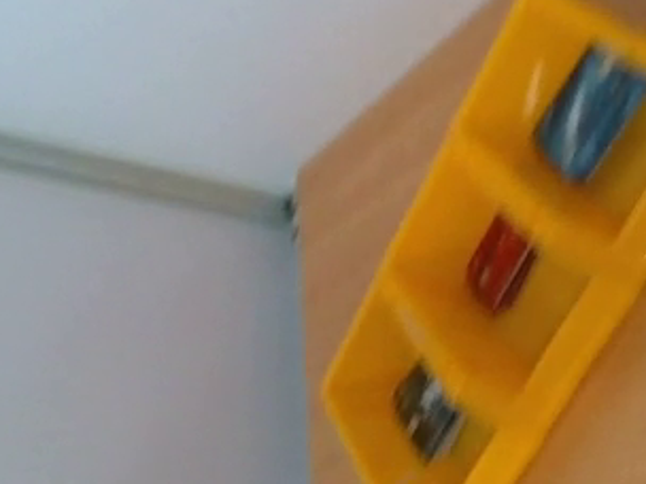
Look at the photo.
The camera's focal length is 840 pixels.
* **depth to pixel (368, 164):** 0.84 meters
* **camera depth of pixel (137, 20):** 0.72 meters
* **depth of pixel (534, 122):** 0.59 meters
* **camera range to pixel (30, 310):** 0.83 meters
